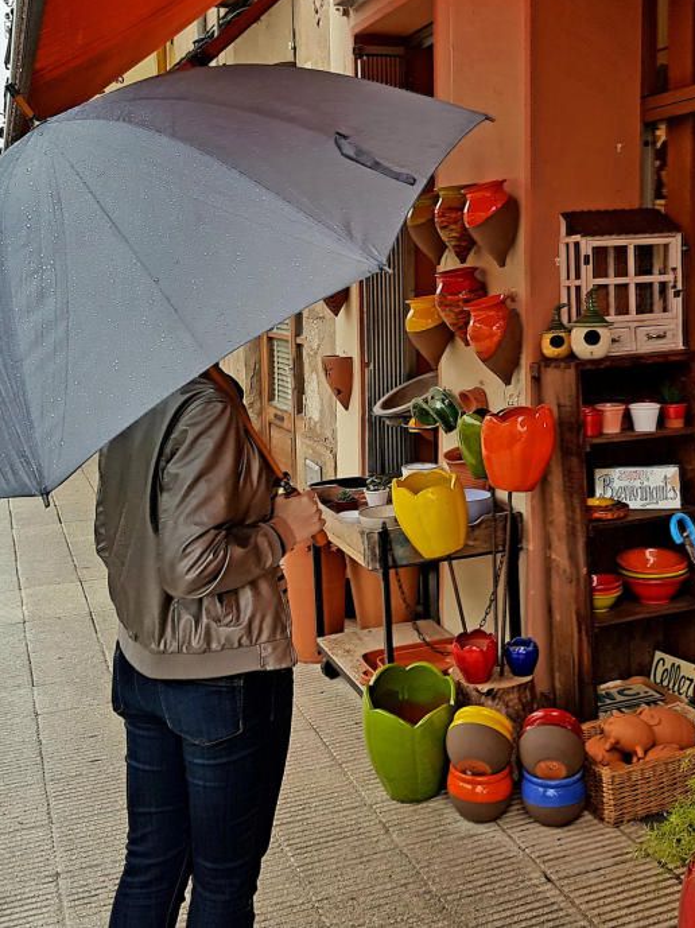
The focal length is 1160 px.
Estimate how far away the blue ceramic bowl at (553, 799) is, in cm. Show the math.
Edges: (520, 799), (586, 799)
Actual size ~ 20.0 cm
Size in pixels = 586 - 520 = 66 px
Depth = focal length * actual size / size in pixels = 1160 * 20.0 / 66 = 351.5 cm
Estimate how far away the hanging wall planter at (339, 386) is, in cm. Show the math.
Edges: (345, 355), (345, 410)
Actual size ~ 27.7 cm
Size in pixels = 410 - 355 = 55 px
Depth = focal length * actual size / size in pixels = 1160 * 27.7 / 55 = 584.2 cm
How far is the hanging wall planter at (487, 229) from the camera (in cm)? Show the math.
Edges: (499, 180), (499, 267)
Actual size ~ 30.8 cm
Size in pixels = 267 - 180 = 87 px
Depth = focal length * actual size / size in pixels = 1160 * 30.8 / 87 = 410.7 cm
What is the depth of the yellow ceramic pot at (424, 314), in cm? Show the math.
Edges: (404, 321), (443, 321)
Actual size ~ 16.0 cm
Size in pixels = 443 - 404 = 39 px
Depth = focal length * actual size / size in pixels = 1160 * 16.0 / 39 = 475.9 cm
